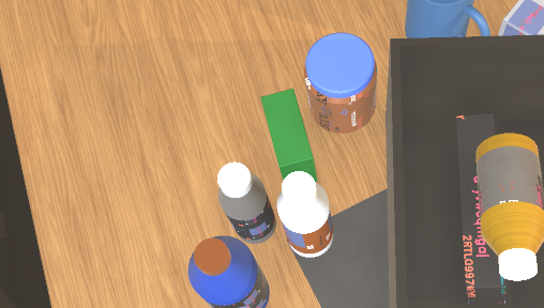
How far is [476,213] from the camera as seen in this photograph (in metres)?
0.710

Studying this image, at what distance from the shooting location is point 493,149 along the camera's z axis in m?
0.675

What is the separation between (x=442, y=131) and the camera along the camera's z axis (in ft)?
2.734

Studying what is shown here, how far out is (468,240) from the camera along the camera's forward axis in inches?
27.65

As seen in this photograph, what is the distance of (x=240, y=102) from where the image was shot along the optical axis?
0.879 m

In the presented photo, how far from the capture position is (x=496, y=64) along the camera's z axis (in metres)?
0.714

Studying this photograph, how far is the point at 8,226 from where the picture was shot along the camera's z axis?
34.64 inches

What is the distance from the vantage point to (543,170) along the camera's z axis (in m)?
0.804

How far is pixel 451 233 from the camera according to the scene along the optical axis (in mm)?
790

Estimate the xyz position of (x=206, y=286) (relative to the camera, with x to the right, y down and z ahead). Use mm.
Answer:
(-58, 116, 671)

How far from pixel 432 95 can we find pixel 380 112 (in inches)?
3.41

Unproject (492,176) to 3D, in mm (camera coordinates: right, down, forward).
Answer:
(191, 20, 658)

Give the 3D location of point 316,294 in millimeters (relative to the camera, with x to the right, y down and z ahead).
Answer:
(46, 145, 786)

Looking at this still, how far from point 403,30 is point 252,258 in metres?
0.354
